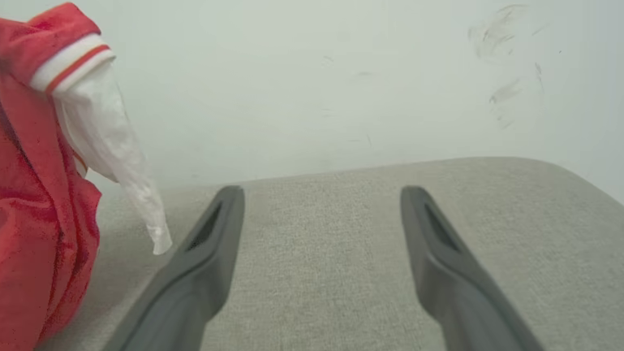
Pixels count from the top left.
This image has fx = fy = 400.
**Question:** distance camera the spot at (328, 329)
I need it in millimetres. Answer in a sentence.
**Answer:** The spot at (328, 329) sits 242 millimetres from the camera.

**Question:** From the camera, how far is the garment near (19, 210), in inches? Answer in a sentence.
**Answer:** The camera is separated from the garment near (19, 210) by 8.4 inches.

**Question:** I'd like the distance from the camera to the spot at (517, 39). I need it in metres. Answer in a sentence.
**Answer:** The spot at (517, 39) has a depth from the camera of 0.545 metres.

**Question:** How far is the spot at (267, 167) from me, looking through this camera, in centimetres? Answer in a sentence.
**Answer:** The spot at (267, 167) lies at roughly 60.0 centimetres from the camera.

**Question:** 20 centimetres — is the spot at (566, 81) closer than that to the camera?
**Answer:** no

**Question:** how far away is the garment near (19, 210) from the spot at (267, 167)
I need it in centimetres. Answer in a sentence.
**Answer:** The distance of the spot at (267, 167) from the garment near (19, 210) is about 39.8 centimetres.

